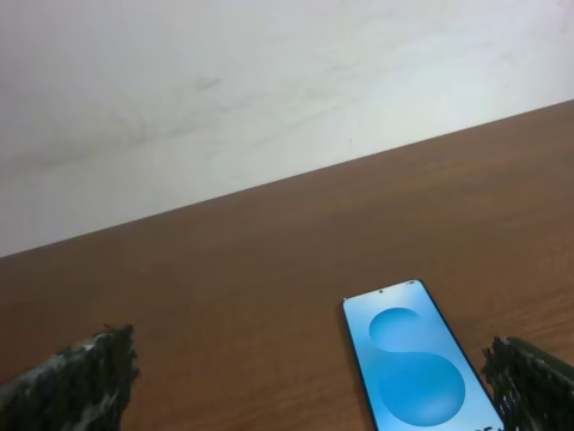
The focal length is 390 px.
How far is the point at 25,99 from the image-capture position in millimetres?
569

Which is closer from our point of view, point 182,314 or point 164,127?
point 182,314

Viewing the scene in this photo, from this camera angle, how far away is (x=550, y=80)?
0.591m

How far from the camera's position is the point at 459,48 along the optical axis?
1.844ft

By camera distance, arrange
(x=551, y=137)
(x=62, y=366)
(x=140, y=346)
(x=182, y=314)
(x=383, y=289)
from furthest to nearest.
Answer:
(x=551, y=137) → (x=182, y=314) → (x=140, y=346) → (x=383, y=289) → (x=62, y=366)

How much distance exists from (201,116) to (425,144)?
1.147ft

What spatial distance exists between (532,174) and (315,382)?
0.367m

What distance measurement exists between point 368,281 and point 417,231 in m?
0.093

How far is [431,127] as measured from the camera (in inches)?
24.29

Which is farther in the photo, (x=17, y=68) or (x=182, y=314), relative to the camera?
(x=17, y=68)

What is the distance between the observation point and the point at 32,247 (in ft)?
2.217

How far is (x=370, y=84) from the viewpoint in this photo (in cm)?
58.0

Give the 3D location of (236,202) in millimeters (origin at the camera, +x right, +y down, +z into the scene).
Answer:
(-77, -19, 607)

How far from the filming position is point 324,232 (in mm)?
467

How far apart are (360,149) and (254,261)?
284 mm

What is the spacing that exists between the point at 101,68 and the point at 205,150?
175 mm

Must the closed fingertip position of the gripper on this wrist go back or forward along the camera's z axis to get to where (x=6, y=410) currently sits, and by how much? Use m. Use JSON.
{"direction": "back", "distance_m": 0.031}

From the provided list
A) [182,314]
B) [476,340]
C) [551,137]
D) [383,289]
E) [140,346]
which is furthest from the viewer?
[551,137]

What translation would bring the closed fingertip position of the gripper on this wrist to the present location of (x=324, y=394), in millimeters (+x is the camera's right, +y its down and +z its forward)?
(21, 96, 185)

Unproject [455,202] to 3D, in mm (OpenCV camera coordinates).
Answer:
(198, -15, 444)

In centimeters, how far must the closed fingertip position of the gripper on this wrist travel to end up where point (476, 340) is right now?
23.7

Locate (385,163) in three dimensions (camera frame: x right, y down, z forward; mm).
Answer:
(152, -80, 589)

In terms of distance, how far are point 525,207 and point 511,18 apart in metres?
0.326

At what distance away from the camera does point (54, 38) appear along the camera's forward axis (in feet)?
1.753

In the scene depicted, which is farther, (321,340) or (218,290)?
(218,290)

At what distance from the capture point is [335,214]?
49.7cm

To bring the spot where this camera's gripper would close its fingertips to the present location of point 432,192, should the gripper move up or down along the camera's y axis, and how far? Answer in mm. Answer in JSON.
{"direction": "up", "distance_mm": 63}
